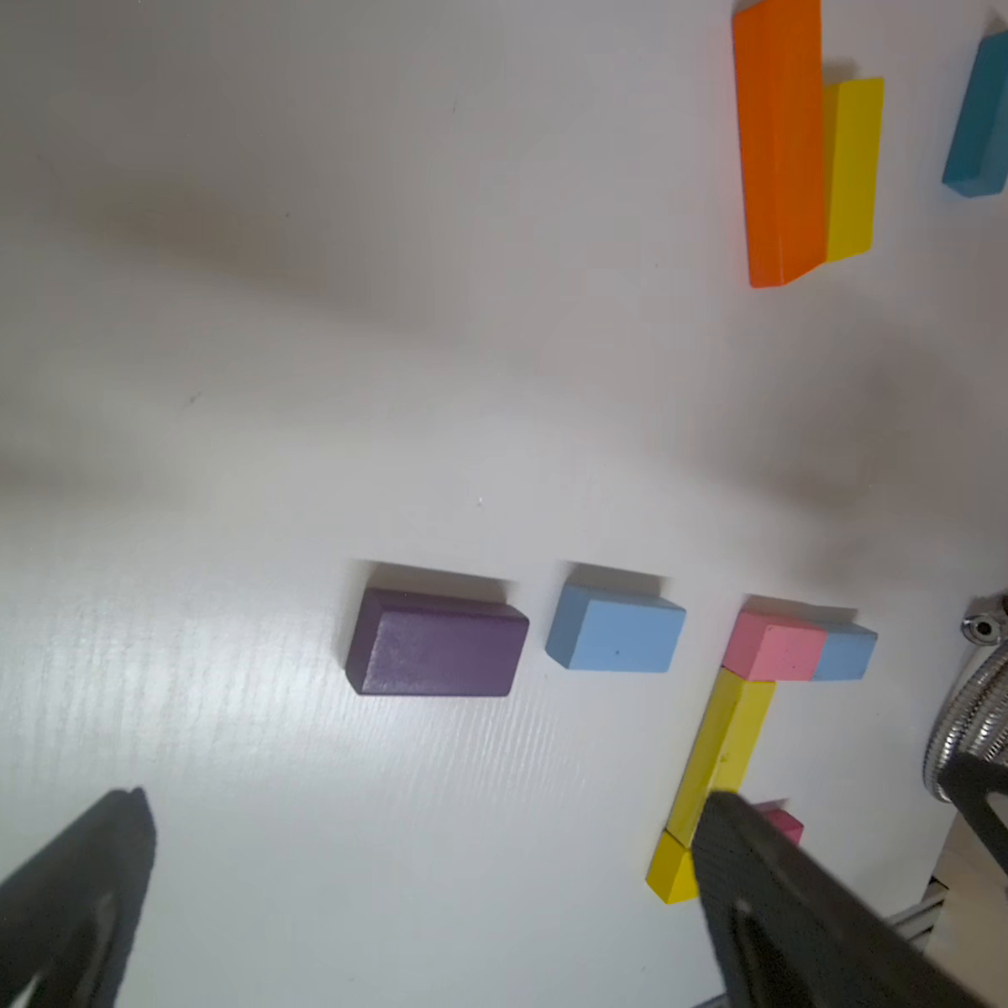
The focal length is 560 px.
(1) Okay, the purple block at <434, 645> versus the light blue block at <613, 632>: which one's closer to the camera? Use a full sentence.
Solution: Out of the purple block at <434, 645> and the light blue block at <613, 632>, closest to the camera is the purple block.
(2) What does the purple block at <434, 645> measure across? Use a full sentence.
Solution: For the purple block at <434, 645>, the width is 30 millimetres.
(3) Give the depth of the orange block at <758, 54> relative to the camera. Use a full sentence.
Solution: In this image, the depth of the orange block at <758, 54> is roughly 196 millimetres.
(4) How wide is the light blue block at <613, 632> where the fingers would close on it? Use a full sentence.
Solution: For the light blue block at <613, 632>, the width is 30 millimetres.
